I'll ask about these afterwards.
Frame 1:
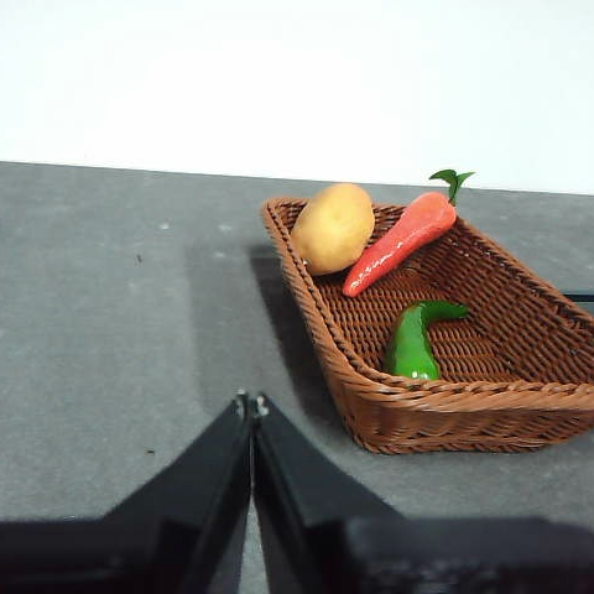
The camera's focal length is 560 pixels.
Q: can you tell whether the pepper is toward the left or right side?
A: Right.
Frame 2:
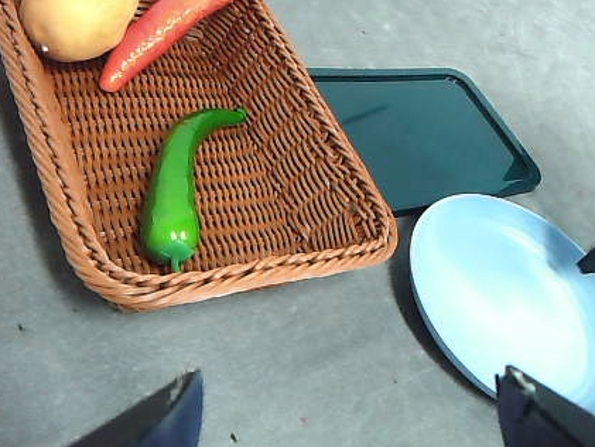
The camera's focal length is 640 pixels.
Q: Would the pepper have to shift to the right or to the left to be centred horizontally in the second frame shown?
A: Right.
